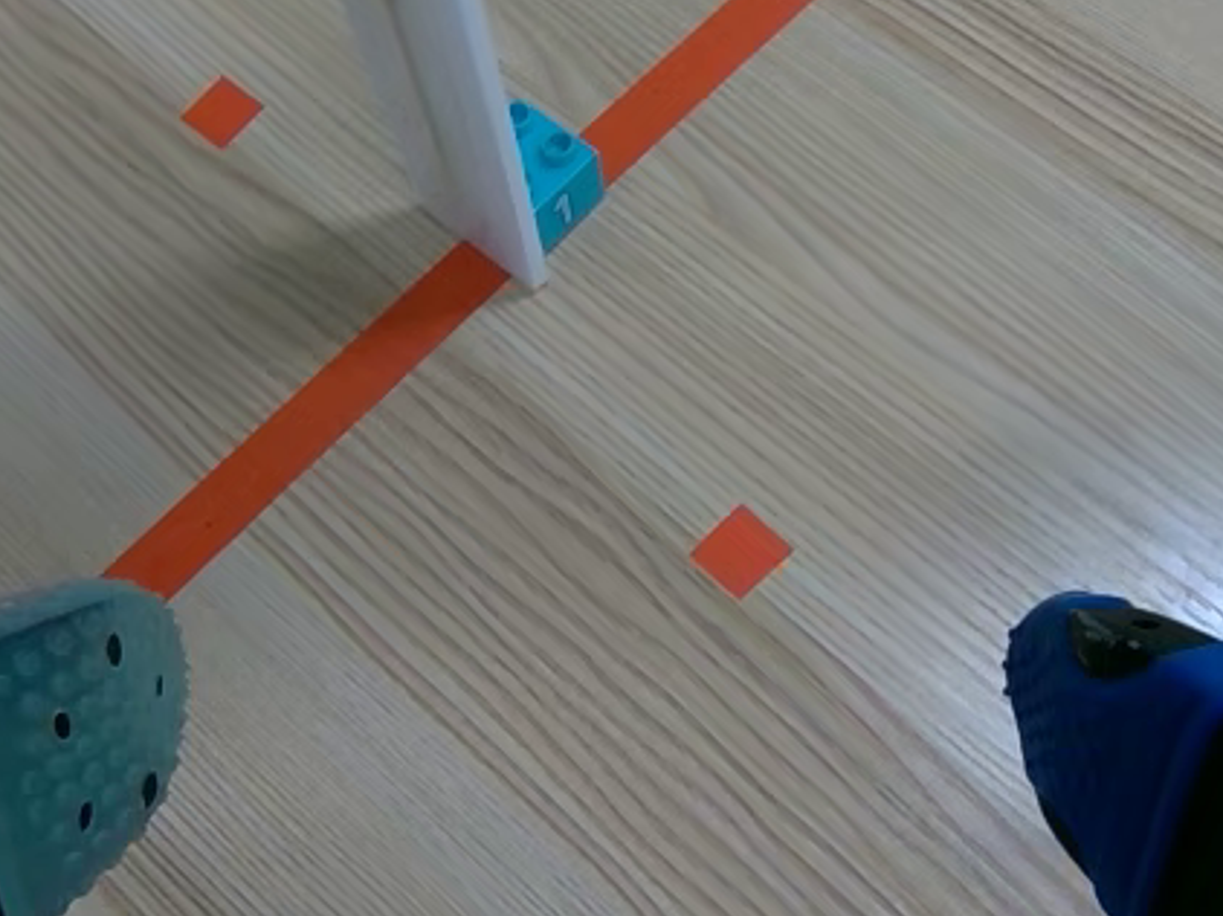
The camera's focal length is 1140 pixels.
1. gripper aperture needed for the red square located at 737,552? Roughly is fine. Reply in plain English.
0.02 m or so.
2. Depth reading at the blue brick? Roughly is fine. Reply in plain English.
It's roughly 0.32 m from the lens.
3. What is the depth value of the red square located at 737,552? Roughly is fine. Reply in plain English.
Looks like 0.30 m.
